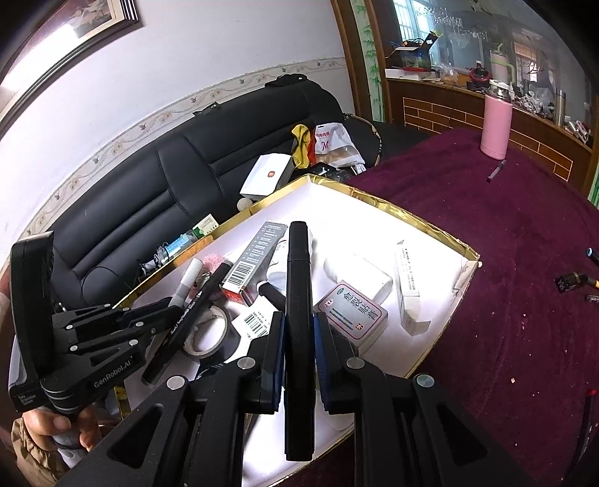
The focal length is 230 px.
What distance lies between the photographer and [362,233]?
0.793 feet

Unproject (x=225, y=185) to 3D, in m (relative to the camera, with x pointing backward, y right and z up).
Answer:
(-0.945, -0.314, 0.325)

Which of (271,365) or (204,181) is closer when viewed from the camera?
(271,365)

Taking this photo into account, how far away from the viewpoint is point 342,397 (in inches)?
2.64

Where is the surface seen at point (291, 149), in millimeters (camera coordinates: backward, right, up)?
(-1052, -26, 545)

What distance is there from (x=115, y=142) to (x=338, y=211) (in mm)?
1191

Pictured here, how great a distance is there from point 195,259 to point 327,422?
0.192 m

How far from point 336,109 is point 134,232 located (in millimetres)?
1282

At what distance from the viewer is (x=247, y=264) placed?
0.715ft

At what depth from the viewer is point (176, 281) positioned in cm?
24.1

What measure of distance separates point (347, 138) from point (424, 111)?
0.478 m

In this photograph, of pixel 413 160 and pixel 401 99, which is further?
pixel 401 99

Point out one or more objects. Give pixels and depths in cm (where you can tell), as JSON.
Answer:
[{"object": "black marker", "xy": [298, 299], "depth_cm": 12.3}, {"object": "pen", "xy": [496, 171]}, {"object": "maroon desk", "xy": [505, 270]}, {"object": "pink flask", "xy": [496, 125]}]

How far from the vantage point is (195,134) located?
84.7 cm

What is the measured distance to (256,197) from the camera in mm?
947

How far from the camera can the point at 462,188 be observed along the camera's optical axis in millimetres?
279

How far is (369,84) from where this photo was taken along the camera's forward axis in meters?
1.169

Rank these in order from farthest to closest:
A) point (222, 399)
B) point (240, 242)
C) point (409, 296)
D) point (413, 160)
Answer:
point (413, 160) > point (240, 242) > point (409, 296) > point (222, 399)
